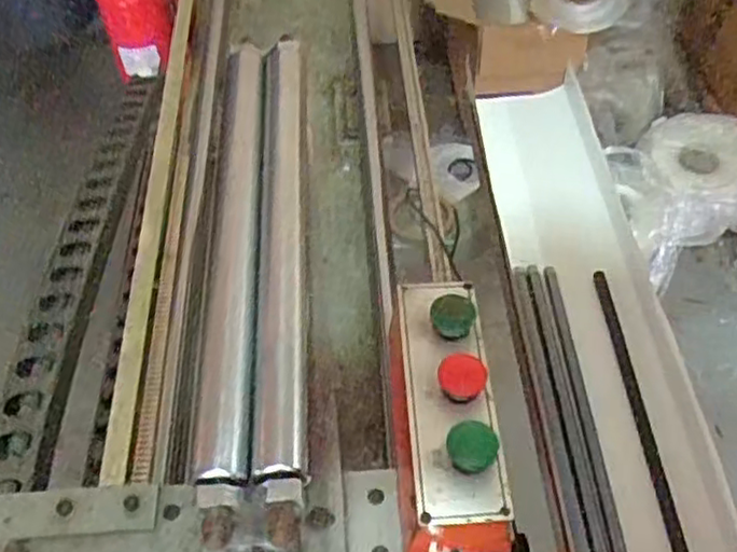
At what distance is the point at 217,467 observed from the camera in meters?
0.508

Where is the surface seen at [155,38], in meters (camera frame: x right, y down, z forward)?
(-0.493, -0.551, 1.703)

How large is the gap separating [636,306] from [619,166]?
928 mm

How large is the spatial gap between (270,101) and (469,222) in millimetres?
387

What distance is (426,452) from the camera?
1.893 ft

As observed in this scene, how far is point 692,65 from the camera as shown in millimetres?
2053

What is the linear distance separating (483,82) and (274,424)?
1.494m

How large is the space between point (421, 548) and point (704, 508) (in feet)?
1.437

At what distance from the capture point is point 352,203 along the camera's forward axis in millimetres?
1049

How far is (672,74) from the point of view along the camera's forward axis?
6.739 feet

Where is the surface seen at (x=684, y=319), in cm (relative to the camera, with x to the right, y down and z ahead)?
(72.6, 10.0, 168.6)

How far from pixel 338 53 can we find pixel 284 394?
0.897 m

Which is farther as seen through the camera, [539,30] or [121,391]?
[539,30]

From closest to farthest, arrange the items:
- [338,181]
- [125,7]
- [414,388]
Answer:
[414,388], [338,181], [125,7]

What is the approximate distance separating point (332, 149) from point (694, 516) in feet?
2.161

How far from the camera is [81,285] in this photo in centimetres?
85.3

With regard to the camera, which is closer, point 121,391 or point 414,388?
point 414,388

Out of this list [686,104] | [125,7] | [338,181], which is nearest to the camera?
[338,181]

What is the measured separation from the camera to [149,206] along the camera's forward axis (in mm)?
1088

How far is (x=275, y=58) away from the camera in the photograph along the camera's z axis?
822mm

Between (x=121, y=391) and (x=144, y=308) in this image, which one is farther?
(x=144, y=308)

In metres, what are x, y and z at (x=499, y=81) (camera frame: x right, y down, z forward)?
(0.335, -0.498, 1.881)

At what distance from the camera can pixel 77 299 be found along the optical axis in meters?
0.841
